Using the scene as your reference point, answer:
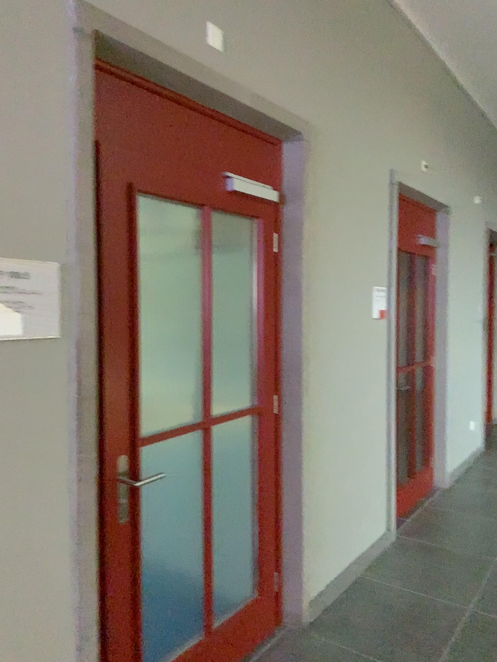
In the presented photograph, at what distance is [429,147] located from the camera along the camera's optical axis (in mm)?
4297

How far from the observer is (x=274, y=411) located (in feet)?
8.84

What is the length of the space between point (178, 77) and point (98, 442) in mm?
1273

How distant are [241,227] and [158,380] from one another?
1010 millimetres

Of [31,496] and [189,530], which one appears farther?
[189,530]

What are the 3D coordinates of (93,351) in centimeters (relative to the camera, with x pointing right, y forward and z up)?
(-46, 164, -8)

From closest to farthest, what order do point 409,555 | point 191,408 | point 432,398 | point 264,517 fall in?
point 191,408 < point 264,517 < point 409,555 < point 432,398

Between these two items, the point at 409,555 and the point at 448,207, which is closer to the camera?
the point at 409,555

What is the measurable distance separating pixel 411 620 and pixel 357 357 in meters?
1.41

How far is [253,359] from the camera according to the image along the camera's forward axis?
2773 mm

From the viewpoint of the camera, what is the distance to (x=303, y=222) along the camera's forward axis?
2.68m

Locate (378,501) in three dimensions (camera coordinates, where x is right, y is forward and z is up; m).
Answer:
(0.85, 3.59, -1.16)

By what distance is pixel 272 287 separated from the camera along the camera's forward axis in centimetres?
269

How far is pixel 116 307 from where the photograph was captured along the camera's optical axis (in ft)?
5.96

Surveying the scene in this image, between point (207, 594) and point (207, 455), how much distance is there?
580 mm

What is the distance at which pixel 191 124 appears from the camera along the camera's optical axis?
213 centimetres

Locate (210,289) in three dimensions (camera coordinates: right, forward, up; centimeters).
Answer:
(-15, 221, 14)

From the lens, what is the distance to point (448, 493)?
179 inches

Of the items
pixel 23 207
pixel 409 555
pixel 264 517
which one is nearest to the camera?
pixel 23 207

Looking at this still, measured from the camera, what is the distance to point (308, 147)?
270 cm

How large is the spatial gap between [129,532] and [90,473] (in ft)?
1.16

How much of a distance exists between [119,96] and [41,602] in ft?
5.17

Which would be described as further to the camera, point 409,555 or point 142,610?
point 409,555
